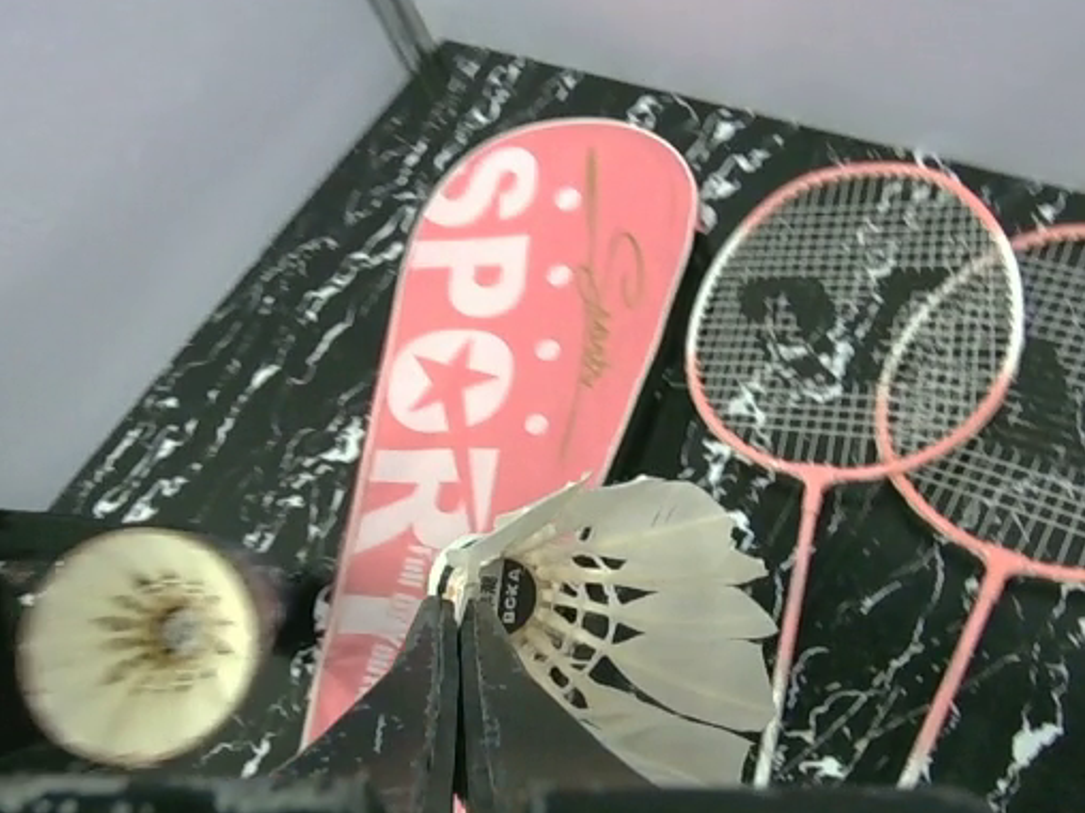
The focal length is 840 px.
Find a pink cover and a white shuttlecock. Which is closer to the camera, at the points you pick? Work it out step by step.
Pink cover: pixel (549, 246), depth ~ 62.6 cm
White shuttlecock: pixel (150, 626), depth ~ 24.5 cm
Compare the depths: 24.5 < 62.6
Answer: white shuttlecock
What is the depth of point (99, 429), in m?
0.798
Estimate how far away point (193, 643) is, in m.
0.248
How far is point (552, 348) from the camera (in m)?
0.594
